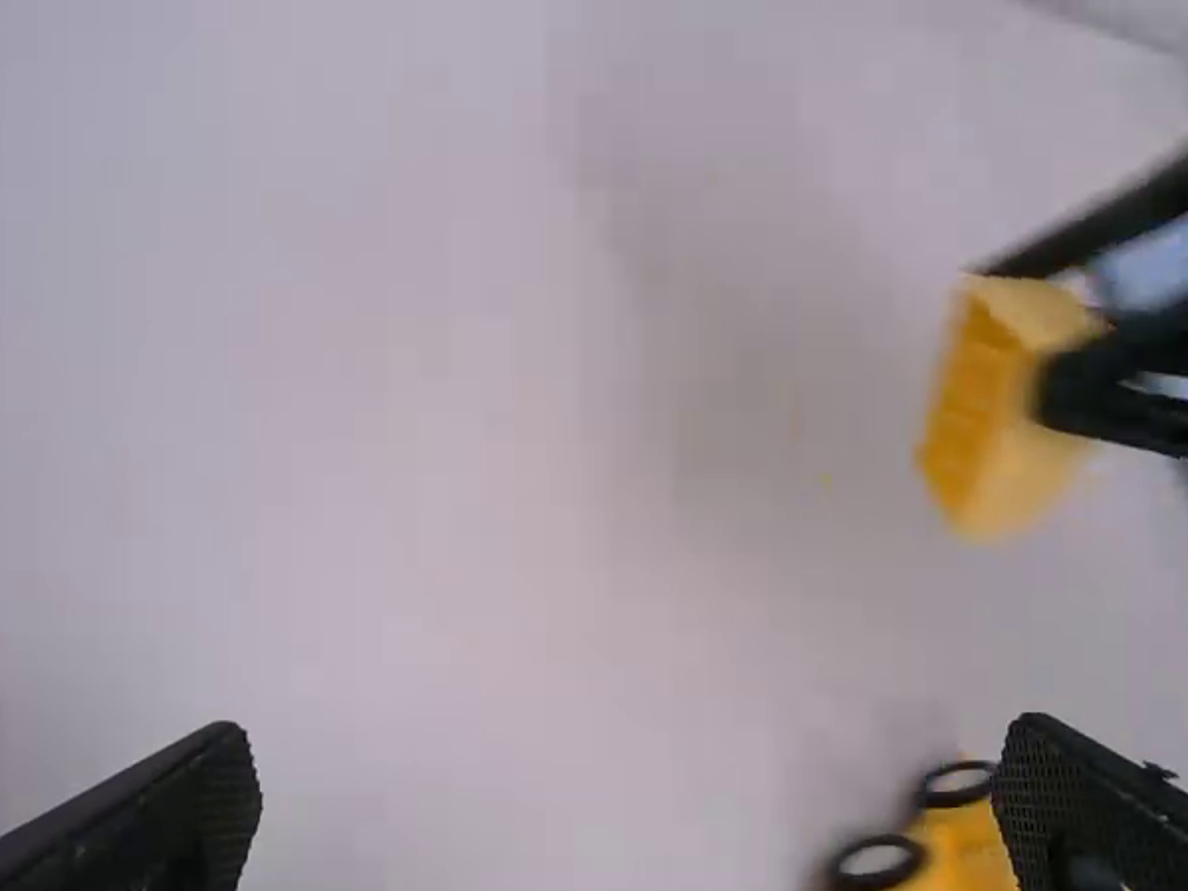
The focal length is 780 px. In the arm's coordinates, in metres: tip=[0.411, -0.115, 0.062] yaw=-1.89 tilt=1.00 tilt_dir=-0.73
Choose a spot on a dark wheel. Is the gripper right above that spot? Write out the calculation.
Dark wheel: pixel (879, 862)
Spot straight below the gripper: (401, 794)
Error right in the picture ≈ 0.135 m
Error up in the picture ≈ -0.016 m
Picture right, in the arm's axes = (cos(yaw), sin(yaw)) = (cos(-1.89), sin(-1.89)) = (-0.314, -0.949)
Picture up, in the arm's axes = (-sin(yaw), cos(yaw)) = (0.949, -0.314)
Move = error right · picture right + error up · picture up = 0.135 · (-0.314, -0.949) + (-0.016) · (0.949, -0.314) = (-0.058, -0.123) m
Target = tip + move = (0.411, -0.115) + (-0.058, -0.123) = (0.353, -0.238) m
Length of the move = √((-0.058)² + (-0.123)²) = 0.136 m
Lined up (within 0.02 m)? 0.136 ≥ 0.02, so no
